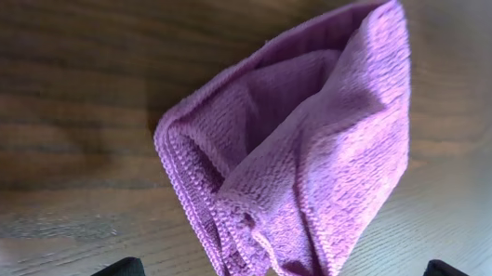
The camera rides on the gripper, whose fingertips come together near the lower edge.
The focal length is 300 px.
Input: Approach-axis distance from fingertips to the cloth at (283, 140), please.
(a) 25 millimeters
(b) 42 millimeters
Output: (b) 42 millimeters
